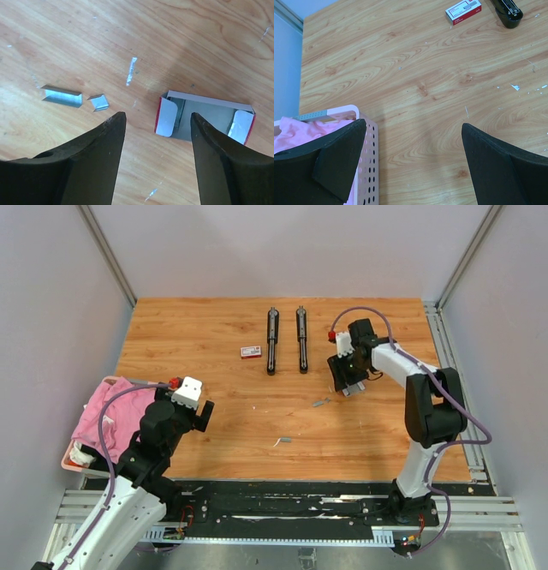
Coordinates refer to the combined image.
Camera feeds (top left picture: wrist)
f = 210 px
1. How big is the gap between the gripper tips and the tiny fragment seen at column 98, row 102? Tell me briefly.
approx 63 mm
2. Figure out whether the staple strip seen at column 63, row 96 lies left or right of the hand. Tell me briefly.
The answer is left.
3. How far across, left or right, is the small open cardboard tray seen at column 215, row 115 from the jaws? Tell me briefly.
Best guess: 47 mm to the right.
4. In the approach direction, what's the distance between the fingertips and the small open cardboard tray seen at column 215, row 115? Tell me briefly.
11 mm along the approach axis.
